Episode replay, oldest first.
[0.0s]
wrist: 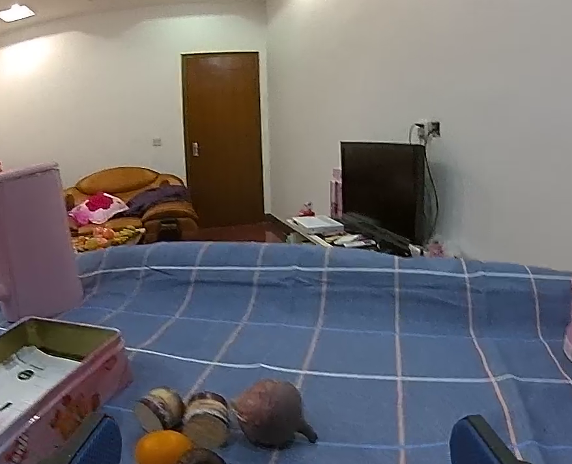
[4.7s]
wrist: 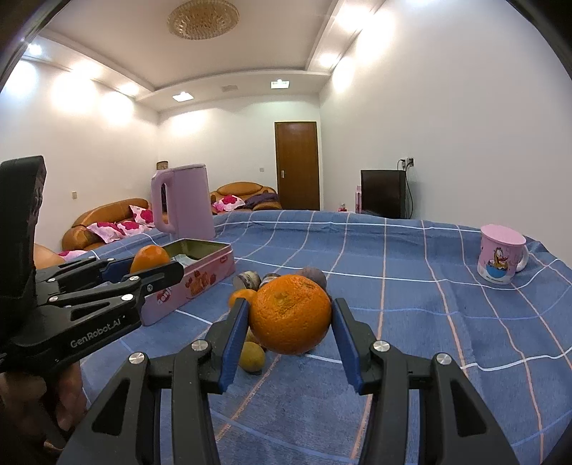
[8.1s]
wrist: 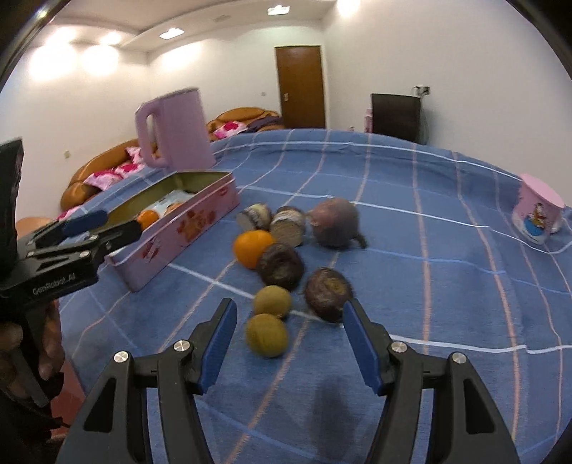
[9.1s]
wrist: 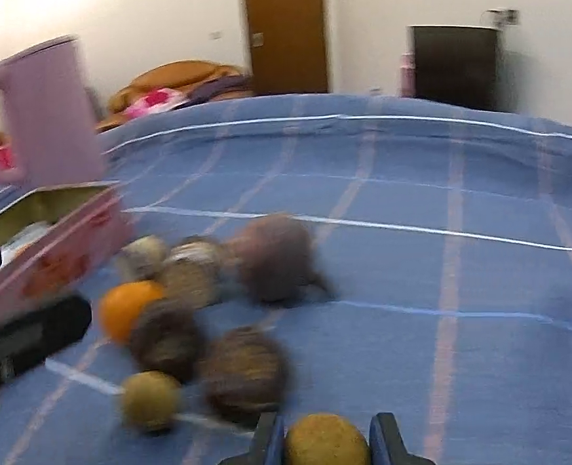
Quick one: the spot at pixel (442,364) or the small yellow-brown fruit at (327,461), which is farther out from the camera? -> spot at pixel (442,364)
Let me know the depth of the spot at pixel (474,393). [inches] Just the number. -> 5.7
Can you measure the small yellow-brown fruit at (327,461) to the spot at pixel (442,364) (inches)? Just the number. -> 3.5
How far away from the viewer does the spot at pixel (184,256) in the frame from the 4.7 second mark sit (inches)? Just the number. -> 17.2
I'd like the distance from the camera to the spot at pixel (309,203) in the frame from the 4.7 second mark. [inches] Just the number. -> 182.7
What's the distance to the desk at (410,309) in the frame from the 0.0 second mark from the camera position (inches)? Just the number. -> 17.6
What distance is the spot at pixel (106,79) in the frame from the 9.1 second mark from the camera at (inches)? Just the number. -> 153.4
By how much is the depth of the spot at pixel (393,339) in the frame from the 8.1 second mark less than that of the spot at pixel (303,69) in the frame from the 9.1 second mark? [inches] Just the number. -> 163.2
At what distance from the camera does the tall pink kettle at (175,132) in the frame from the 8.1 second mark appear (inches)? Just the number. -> 15.7
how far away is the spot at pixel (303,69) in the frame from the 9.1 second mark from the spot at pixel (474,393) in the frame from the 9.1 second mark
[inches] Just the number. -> 179.2
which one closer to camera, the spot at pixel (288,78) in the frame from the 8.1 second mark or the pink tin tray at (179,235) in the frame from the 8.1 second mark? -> pink tin tray at (179,235) in the frame from the 8.1 second mark
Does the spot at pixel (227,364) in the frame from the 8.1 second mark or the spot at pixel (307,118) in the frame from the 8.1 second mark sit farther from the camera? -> spot at pixel (307,118) in the frame from the 8.1 second mark
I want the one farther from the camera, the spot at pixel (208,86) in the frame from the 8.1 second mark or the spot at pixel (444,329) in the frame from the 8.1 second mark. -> spot at pixel (208,86) in the frame from the 8.1 second mark
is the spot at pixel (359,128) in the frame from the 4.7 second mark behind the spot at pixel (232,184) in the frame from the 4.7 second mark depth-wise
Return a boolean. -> False
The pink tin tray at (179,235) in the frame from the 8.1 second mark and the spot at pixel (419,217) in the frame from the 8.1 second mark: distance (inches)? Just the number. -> 11.5
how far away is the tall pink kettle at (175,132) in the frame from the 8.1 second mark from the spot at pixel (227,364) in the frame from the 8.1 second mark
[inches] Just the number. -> 18.9
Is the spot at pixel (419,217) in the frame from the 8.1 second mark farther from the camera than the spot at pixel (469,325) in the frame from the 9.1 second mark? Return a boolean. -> True
